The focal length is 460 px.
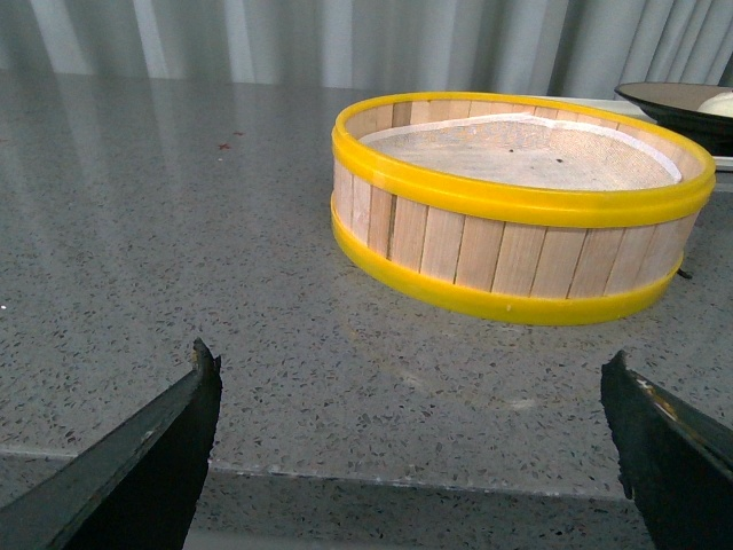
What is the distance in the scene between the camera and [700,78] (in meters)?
0.694

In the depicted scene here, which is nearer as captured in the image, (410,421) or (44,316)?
(410,421)

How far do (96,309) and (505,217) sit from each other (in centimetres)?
19.8

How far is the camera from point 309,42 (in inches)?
28.18

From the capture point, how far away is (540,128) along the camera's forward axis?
1.211 feet

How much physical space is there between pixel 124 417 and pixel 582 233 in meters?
0.200

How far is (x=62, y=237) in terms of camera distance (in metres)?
0.281

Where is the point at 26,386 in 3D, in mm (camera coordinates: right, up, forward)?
(-134, -41, 179)

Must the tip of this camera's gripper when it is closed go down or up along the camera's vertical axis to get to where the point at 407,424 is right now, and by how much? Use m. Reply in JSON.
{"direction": "down", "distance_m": 0.032}

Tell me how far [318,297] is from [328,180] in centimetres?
17.1

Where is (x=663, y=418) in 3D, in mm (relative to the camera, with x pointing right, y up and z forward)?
(53, -24, 80)

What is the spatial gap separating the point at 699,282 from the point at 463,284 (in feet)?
0.509

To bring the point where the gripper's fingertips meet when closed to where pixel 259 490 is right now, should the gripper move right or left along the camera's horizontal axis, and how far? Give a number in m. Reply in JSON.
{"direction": "left", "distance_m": 0.045}

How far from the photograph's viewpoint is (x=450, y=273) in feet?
0.726

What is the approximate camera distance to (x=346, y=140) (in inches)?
9.62

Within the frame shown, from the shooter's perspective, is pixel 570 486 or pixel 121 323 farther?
pixel 121 323

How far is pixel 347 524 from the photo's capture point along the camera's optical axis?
159mm

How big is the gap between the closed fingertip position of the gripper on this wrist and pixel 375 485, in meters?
0.068

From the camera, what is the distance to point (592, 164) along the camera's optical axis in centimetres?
33.9

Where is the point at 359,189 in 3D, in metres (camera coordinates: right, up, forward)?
(-0.004, 0.048, 0.239)

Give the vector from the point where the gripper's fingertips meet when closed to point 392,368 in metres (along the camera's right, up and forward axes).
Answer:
(0.002, -0.016, 0.093)

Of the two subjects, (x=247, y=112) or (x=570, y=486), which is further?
(x=247, y=112)

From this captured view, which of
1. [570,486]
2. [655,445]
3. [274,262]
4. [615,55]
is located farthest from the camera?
[615,55]

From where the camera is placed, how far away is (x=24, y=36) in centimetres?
72.3

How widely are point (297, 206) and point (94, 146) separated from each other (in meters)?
0.246

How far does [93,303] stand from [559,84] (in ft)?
2.530

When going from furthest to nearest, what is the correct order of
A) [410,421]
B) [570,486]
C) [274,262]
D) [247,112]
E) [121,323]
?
[247,112] > [274,262] > [121,323] > [410,421] > [570,486]
